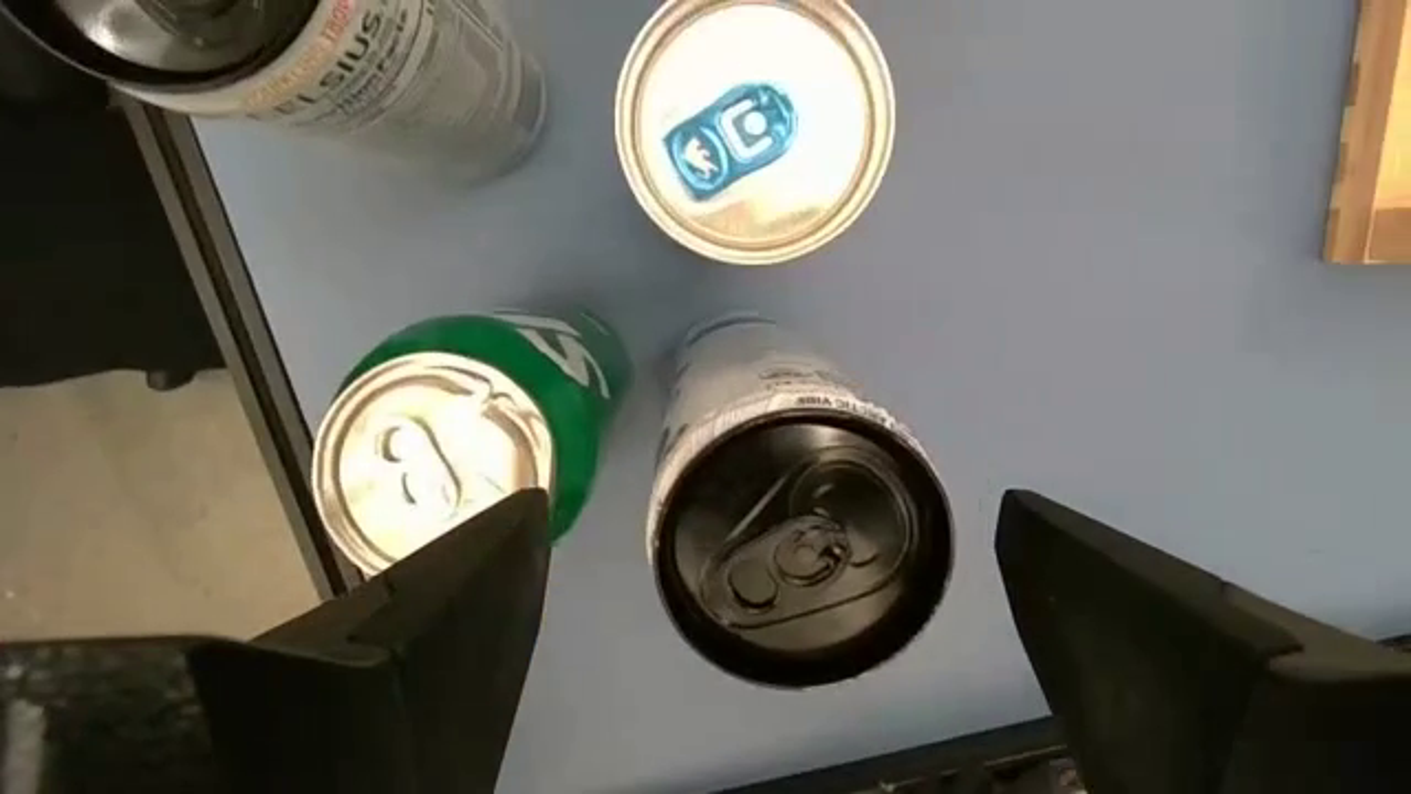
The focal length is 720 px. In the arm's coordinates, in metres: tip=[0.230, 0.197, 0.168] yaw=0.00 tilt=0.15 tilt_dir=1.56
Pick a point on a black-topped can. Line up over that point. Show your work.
Black-topped can: at (799, 541)
Going straight down, the gripper lands at: (772, 487)
Error right in the picture ≈ 0.005 m
Error up in the picture ≈ -0.010 m
Picture right, in the arm's axes = (cos(yaw), sin(yaw)) = (cos(0.00), sin(0.00)) = (1.000, 0.000)
Picture up, in the arm's axes = (-sin(yaw), cos(yaw)) = (0.000, 1.000)
Move = error right × picture right + error up × picture up = 0.005 × (1.000, 0.000) + (-0.010) × (0.000, 1.000) = (0.005, -0.010) m
Target = tip + move = (0.230, 0.197) + (0.005, -0.010) = (0.235, 0.187) m
Distance to move = √(0.005² + (-0.010)²) = 0.011 m
Lined up before moving (within 0.02 m)? 0.011 < 0.02, so yes
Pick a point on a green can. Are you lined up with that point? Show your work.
Green can: at (444, 451)
Going straight down, the gripper lands at: (772, 487)
Error right in the picture ≈ -0.066 m
Error up in the picture ≈ 0.000 m
Picture right, in the arm's axes = (cos(yaw), sin(yaw)) = (cos(0.00), sin(0.00)) = (1.000, 0.000)
Picture up, in the arm's axes = (-sin(yaw), cos(yaw)) = (0.000, 1.000)
Move = error right × picture right + error up × picture up = -0.066 × (1.000, 0.000) + 0.000 × (0.000, 1.000) = (-0.066, 0.000) m
Target = tip + move = (0.230, 0.197) + (-0.066, 0.000) = (0.164, 0.197) m
Distance to move = √((-0.066)² + 0.000²) = 0.066 m
Lined up (within 0.02 m)? 0.066 ≥ 0.02, so no
